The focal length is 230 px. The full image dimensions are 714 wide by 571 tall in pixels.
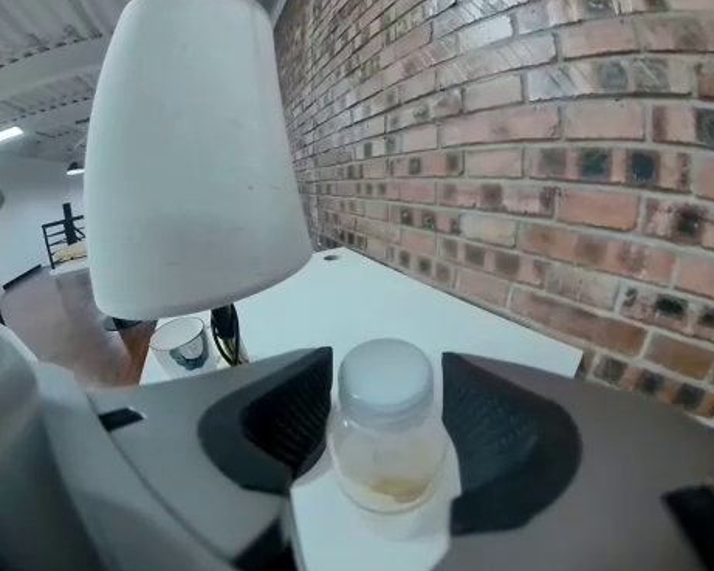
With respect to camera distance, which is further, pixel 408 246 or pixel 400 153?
pixel 408 246

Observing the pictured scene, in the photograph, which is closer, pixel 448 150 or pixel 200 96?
pixel 200 96

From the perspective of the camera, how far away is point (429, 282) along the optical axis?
1.818 ft

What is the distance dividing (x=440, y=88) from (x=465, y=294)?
439 mm

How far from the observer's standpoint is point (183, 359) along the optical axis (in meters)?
0.259

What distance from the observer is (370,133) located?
0.573 meters

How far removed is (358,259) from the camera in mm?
769

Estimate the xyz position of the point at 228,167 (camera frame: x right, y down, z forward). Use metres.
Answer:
(-0.064, -0.054, 0.098)

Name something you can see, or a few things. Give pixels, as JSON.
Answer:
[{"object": "small jar", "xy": [384, 441]}]

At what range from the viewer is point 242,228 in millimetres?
110

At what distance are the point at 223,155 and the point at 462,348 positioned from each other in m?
0.385

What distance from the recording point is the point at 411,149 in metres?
0.467

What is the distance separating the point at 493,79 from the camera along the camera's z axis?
0.251 metres

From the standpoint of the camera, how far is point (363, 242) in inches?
30.65

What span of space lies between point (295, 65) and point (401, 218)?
3.849ft

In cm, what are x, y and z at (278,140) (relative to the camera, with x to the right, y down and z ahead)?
(-5.0, -8.4, 11.9)

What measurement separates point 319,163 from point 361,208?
1.258 ft
